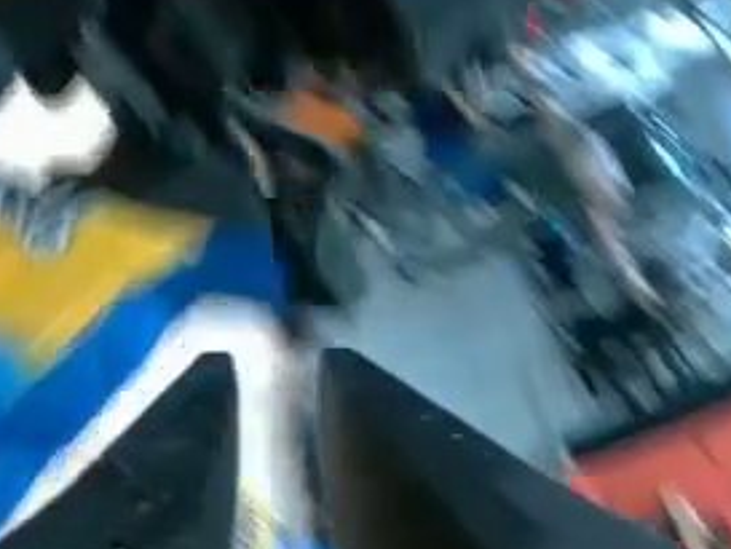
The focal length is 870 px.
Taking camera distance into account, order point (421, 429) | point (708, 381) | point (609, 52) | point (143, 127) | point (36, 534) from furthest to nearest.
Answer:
point (708, 381) → point (609, 52) → point (143, 127) → point (421, 429) → point (36, 534)

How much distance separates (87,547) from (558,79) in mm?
3762

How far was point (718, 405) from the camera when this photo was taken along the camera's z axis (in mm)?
3848

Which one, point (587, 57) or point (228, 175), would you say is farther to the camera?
point (587, 57)

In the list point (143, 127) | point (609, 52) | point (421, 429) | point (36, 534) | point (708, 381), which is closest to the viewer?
point (36, 534)

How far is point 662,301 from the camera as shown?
3.949 meters

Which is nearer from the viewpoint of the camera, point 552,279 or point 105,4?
point 105,4

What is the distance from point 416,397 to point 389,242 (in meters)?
4.094

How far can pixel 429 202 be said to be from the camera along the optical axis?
402.3cm

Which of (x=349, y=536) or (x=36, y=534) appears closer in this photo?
(x=36, y=534)

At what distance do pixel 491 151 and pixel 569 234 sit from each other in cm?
53.5

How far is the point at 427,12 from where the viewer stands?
16.3 centimetres

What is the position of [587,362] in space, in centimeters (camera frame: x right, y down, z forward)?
(93.0, 37.6, 404.1)

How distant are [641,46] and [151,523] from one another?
147.89 inches

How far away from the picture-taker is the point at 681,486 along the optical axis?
383.9 cm

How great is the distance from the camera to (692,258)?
3915 millimetres

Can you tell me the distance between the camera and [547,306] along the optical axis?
410.1 cm

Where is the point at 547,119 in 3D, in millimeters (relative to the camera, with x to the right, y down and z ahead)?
(719, -641, 3734)

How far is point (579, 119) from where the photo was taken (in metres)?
3.742

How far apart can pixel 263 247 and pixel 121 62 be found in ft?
0.172

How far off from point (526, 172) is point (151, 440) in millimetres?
3987

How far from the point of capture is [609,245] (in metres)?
3.992

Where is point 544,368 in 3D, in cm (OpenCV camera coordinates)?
(76.6, 41.1, 411.3)
